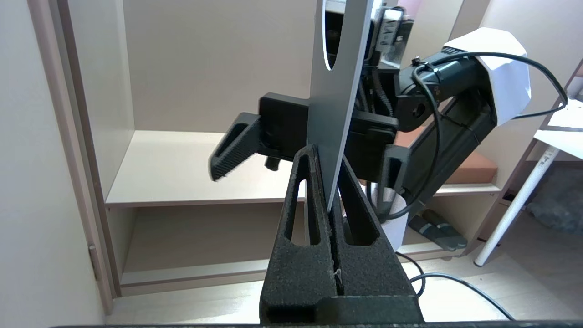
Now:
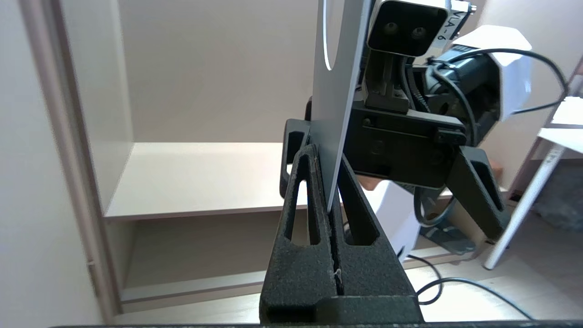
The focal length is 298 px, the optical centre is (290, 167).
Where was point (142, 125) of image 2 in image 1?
[144, 113]
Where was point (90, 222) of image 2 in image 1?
[91, 208]
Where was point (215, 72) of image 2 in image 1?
[217, 63]
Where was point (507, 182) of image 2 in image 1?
[501, 181]
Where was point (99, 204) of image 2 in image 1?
[101, 190]
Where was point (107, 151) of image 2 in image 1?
[109, 139]
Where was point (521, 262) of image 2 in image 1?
[511, 260]
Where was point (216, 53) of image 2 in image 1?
[218, 43]
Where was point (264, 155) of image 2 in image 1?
hidden
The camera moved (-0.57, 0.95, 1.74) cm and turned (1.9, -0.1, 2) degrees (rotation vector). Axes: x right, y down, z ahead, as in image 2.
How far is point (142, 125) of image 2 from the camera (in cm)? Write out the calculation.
Match in image 1: (144, 113)
Lens distortion: small
Corrected for the turn = (144, 113) rotated by (-1.9, 0.1, -2) degrees = (144, 128)
Parallax in y = 128 - 125 = 3 px, too small to triangulate
Depth by eye ≈ 113.1 cm
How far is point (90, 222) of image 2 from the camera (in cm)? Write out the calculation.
Match in image 1: (91, 208)
Lens distortion: small
Corrected for the turn = (91, 208) rotated by (-1.9, 0.1, -2) degrees = (92, 225)
Parallax in y = 225 - 222 = 3 px, too small to triangulate
Depth by eye ≈ 71.3 cm
